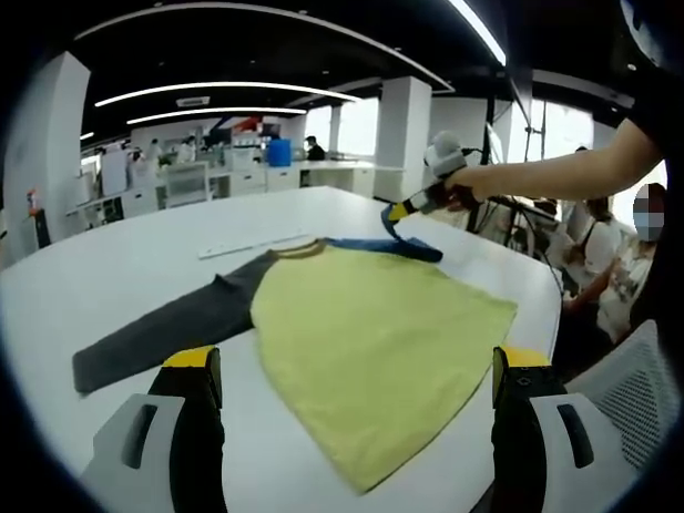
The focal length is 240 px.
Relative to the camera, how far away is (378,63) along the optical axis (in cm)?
306.8

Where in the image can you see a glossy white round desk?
(113, 262)

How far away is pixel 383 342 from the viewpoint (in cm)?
27.1

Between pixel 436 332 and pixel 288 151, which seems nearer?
pixel 436 332

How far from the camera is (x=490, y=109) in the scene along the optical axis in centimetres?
63.8

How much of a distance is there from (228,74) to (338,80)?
2.32m

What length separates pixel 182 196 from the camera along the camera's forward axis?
5.973 feet

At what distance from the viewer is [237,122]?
490.7 centimetres

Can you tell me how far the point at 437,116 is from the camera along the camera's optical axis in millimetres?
4145

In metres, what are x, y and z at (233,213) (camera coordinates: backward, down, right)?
(-0.733, -0.145, -0.371)

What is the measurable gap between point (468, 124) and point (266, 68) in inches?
161.43

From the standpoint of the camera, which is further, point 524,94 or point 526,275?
point 524,94

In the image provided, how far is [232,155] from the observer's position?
2.05 metres

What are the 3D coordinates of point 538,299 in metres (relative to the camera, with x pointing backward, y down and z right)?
(-0.343, 0.090, 0.389)

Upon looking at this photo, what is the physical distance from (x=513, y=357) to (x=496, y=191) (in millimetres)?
311

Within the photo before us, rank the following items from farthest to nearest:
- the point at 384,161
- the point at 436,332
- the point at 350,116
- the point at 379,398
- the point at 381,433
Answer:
the point at 350,116, the point at 384,161, the point at 436,332, the point at 379,398, the point at 381,433

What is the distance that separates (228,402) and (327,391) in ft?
0.33

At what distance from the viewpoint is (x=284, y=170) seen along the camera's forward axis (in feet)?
7.87
